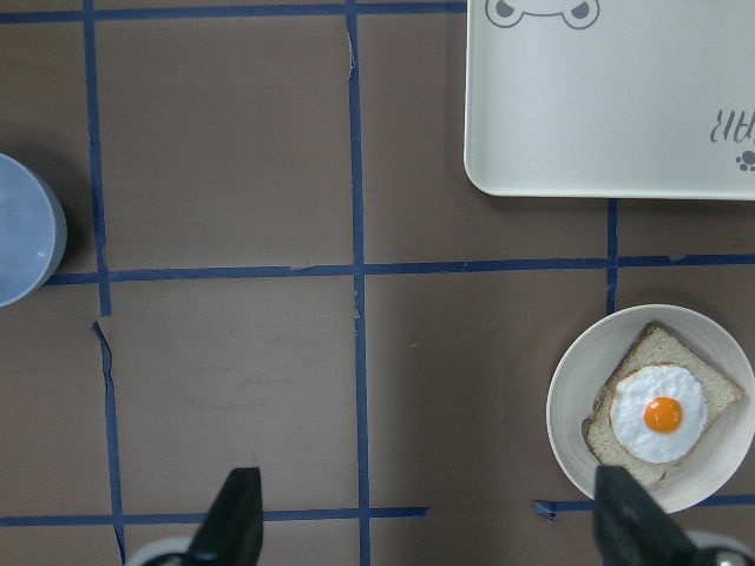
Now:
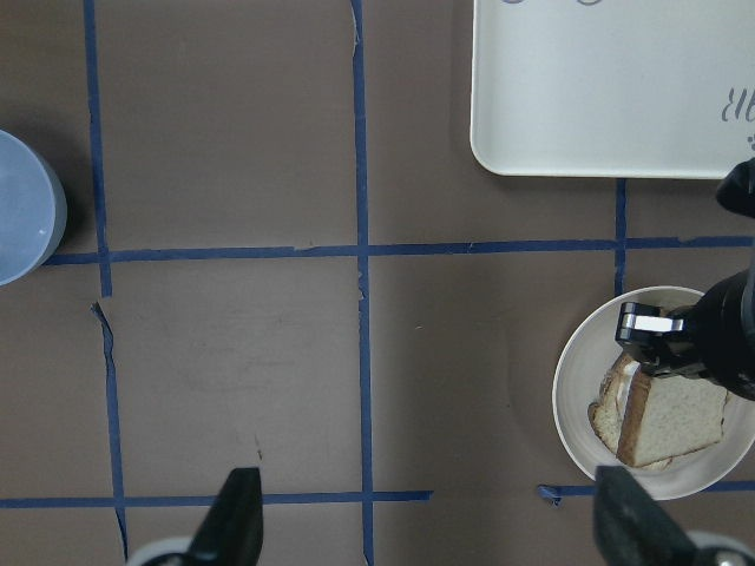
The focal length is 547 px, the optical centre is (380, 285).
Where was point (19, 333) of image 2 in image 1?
[18, 352]
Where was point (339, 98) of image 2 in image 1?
[335, 120]
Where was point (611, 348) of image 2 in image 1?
[603, 366]
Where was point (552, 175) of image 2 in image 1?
[545, 195]
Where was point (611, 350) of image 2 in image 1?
[603, 368]
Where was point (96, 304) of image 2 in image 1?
[95, 324]
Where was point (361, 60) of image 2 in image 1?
[357, 83]
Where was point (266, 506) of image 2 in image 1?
[263, 523]
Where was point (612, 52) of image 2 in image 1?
[603, 75]
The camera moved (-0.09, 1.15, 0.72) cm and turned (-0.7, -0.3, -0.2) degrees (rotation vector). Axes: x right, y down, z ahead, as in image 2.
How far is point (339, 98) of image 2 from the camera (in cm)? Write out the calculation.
Same point in image 1: (335, 120)
Lens distortion: small
Corrected for the turn = (335, 120) rotated by (0.7, 0.3, 0.2) degrees = (338, 113)
Parallax in y = 113 - 98 = 15 px
Pixels from centre = 113 - 285 = -172 px
Depth = (focal length * move down - pixels from centre * move ahead) / parallax = (547 * 1.15 - (-172) * 0.72) / 15 = (629.05 - (-123.84)) / 15 = 752.89 / 15 = 50.2 cm
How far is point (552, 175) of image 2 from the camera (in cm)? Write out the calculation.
Same point in image 1: (545, 195)
Lens distortion: small
Corrected for the turn = (545, 195) rotated by (0.7, 0.3, 0.2) degrees = (549, 189)
Parallax in y = 189 - 175 = 14 px
Pixels from centre = 189 - 285 = -96 px
Depth = (focal length * move down - pixels from centre * move ahead) / parallax = (547 * 1.15 - (-96) * 0.72) / 14 = (629.05 - (-69.12)) / 14 = 698.17 / 14 = 49.9 cm
